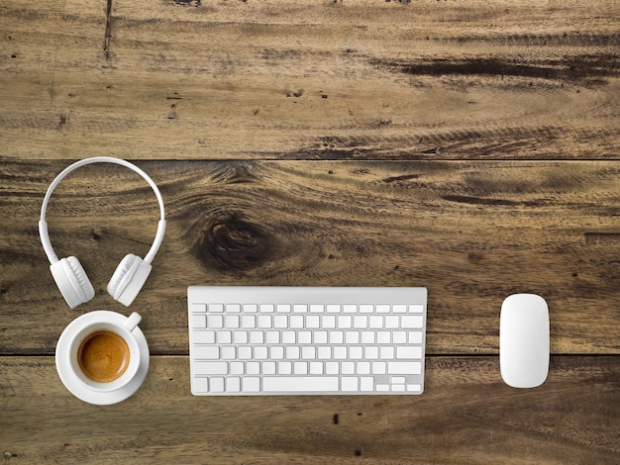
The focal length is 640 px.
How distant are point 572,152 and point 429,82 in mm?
256

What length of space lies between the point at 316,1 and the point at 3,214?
59 cm

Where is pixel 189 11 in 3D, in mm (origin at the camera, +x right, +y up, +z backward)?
(-186, 342, -988)

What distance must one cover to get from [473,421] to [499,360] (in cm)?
11

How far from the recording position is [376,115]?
1.00 metres

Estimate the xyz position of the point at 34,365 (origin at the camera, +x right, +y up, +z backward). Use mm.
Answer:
(-431, -208, -997)

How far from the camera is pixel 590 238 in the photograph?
1020mm

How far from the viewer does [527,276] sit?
3.34 feet

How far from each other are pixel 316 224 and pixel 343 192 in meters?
0.07

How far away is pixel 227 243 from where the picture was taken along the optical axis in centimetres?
100

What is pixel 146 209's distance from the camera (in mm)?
1002

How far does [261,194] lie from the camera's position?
1005mm

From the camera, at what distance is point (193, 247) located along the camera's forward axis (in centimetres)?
100

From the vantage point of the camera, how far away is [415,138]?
1.01 meters

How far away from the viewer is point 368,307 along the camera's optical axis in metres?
0.98

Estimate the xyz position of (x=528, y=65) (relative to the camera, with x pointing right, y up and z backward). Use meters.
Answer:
(0.34, 0.26, -1.01)

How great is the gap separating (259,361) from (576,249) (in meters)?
0.53

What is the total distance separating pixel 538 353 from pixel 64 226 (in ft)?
2.49
